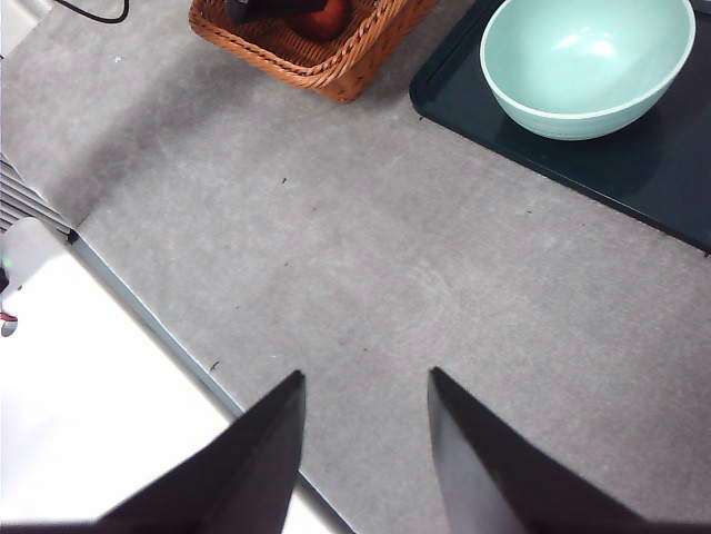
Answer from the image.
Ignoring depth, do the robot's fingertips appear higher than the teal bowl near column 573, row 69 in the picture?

No.

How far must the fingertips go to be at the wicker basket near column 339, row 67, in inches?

About 11.6 inches.

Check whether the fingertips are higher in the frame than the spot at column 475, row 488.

Yes.

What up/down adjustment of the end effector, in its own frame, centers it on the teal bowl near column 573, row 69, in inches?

2.9 inches up.

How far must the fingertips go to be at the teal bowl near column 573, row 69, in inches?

About 12.9 inches.

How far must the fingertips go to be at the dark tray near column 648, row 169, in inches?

About 11.0 inches.

